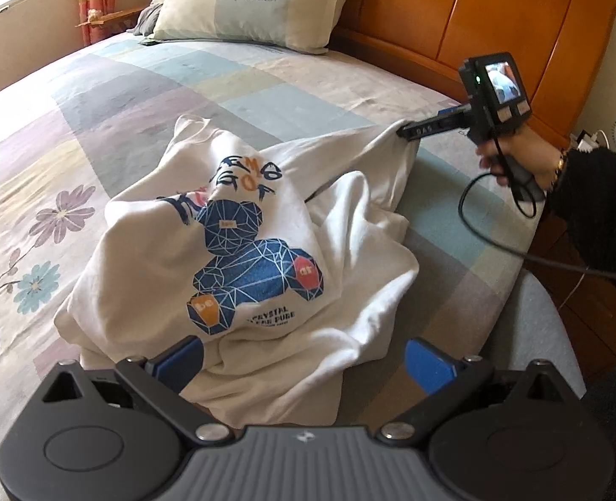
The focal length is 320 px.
Operator: Given the point at [302, 116] and the point at [412, 42], return the one closer to the camera.
A. the point at [412, 42]
B. the point at [302, 116]
Robot: B.
Operator: closest to cam between the bed at [97, 118] and the point at [492, 99]?
A. the point at [492, 99]
B. the bed at [97, 118]
Robot: A.
Operator: Please tell me the depth of the point at [375, 170] as seen from the camera.
A. 14.3 inches
B. 7.6 inches
Robot: A.
Operator: Please give distance of the point at [412, 42] from the bed at [97, 118].
A. 29.1 inches
B. 14.2 inches
Robot: A.
Operator: Based on this photo, what's the distance between the point at [375, 170] and the point at [492, 99]?
A. 10.8 inches
B. 18.0 inches
C. 6.4 inches
D. 30.2 inches
Robot: C.
Operator: Quick sanity check: the point at [500, 88] more than 8 inches out from the camera?
A. Yes
B. No
Robot: A.
Operator: What distance is the point at [558, 114] from the camera at?
A. 28.9 inches
B. 19.8 inches
Robot: B.
